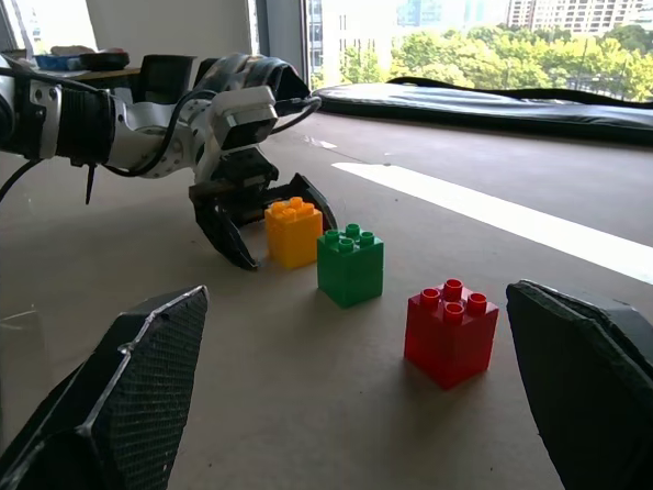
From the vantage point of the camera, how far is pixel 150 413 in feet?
0.232

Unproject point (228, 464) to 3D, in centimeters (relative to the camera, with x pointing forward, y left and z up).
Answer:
(17.4, 3.9, -8.8)

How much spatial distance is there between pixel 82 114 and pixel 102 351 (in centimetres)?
34.2

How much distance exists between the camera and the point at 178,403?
8.2 cm

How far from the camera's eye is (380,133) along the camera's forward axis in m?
0.683

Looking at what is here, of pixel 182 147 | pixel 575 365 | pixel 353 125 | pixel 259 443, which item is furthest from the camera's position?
pixel 353 125

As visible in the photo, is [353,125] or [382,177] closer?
[382,177]

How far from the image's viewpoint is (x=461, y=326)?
19.4cm

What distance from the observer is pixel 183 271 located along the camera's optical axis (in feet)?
1.017

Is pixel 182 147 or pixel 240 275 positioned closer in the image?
pixel 240 275

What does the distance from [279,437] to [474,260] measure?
19.7 cm

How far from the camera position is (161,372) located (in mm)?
75

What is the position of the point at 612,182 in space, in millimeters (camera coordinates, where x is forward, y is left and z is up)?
(456, -299, 65)

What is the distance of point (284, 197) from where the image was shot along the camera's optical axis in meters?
0.367

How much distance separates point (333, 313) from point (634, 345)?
0.206 meters

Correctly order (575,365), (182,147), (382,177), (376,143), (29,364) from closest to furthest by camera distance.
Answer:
(575,365) → (29,364) → (182,147) → (382,177) → (376,143)

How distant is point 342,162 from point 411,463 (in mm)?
416

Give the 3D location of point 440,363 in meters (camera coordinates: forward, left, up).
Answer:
(0.205, -0.054, -0.056)

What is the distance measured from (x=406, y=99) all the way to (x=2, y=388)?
0.728 meters

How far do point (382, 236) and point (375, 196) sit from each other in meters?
0.093

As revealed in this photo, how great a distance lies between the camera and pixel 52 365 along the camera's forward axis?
0.227 meters

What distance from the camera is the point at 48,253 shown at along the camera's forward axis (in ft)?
1.095

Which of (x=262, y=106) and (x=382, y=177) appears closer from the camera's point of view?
(x=262, y=106)
